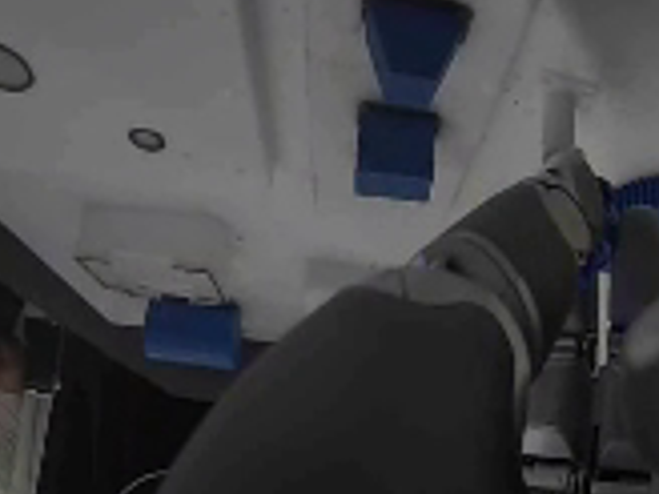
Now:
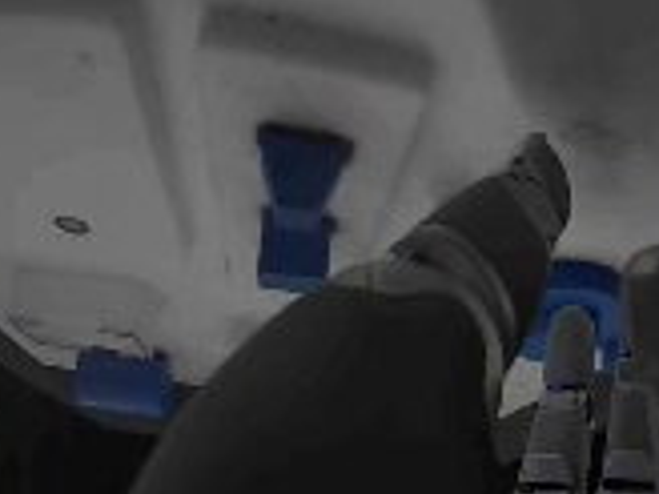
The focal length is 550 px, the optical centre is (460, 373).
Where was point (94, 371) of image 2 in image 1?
[164, 320]
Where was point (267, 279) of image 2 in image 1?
[365, 187]
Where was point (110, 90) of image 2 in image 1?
out of view
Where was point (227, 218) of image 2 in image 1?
[319, 117]
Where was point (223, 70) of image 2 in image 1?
out of view
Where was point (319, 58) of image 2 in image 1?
out of view
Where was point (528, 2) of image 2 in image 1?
out of view
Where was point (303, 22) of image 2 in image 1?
out of view
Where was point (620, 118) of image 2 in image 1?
out of view
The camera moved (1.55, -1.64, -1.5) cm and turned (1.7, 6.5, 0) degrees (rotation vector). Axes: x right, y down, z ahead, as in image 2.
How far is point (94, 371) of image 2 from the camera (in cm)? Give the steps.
Match in image 1: (164, 320)
Lens distortion: too large to triangulate
Estimated depth ≈ 30.7 cm
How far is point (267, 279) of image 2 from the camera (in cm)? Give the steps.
Match in image 1: (365, 187)
Lens distortion: too large to triangulate
Estimated depth ≈ 16.0 cm
